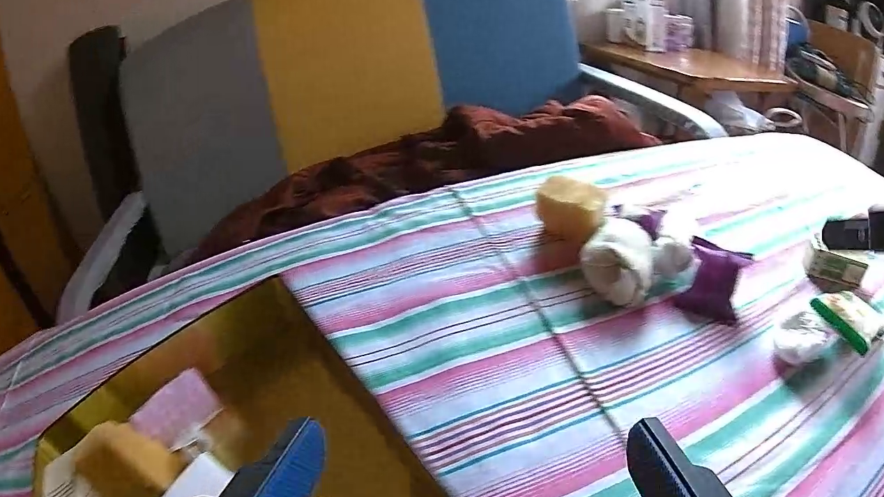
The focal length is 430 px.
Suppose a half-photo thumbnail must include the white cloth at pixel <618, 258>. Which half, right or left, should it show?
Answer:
right
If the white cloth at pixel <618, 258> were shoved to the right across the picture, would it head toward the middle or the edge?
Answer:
the edge
